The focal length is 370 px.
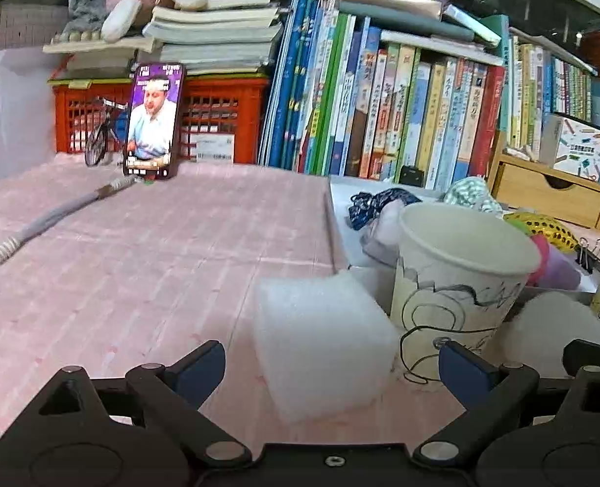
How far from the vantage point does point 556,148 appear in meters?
0.495

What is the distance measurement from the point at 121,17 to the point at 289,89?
27.8 cm

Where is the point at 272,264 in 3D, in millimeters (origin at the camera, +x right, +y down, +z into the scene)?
(-22, 17, 290)

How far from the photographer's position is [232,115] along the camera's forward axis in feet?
1.637

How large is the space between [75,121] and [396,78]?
532 millimetres

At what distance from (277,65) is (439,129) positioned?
0.275 m

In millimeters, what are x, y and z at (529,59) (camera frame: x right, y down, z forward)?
(389, -329, 487)

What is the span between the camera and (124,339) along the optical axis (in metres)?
0.196

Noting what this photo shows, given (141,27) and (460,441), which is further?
(141,27)

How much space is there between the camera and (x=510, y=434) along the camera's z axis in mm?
54

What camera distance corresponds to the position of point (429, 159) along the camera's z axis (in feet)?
1.864

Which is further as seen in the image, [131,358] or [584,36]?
[584,36]

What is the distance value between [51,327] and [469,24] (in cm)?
62.9

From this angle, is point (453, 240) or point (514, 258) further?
point (453, 240)

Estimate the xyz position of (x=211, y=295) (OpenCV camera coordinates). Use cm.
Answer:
(-6.1, 3.5, 24.5)

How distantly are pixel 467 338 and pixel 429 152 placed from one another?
46.9 centimetres

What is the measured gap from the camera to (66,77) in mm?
475

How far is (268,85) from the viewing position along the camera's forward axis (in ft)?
1.652

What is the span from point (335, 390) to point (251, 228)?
0.216 meters

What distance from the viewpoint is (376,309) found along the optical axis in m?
0.172

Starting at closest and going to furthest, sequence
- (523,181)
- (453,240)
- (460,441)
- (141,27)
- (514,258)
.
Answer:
1. (460,441)
2. (514,258)
3. (453,240)
4. (141,27)
5. (523,181)

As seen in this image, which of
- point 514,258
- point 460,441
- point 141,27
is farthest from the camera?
point 141,27

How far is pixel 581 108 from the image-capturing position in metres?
0.502
